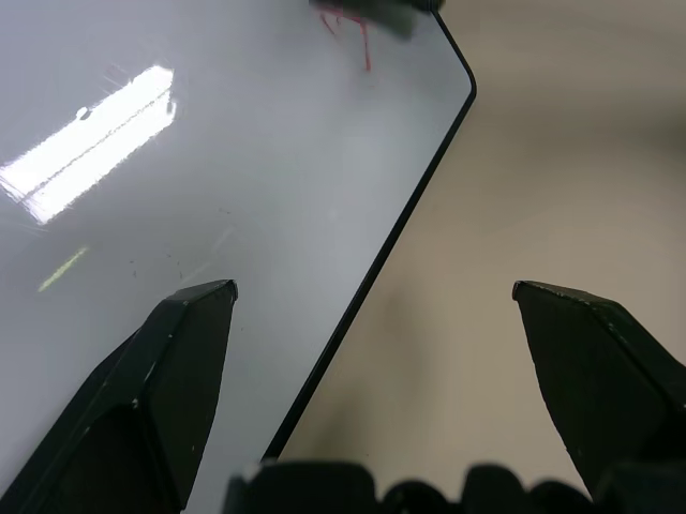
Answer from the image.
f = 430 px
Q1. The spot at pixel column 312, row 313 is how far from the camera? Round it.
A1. 0.14 meters

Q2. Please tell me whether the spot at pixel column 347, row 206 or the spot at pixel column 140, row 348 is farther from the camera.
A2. the spot at pixel column 347, row 206

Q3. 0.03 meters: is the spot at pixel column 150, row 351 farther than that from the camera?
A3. yep

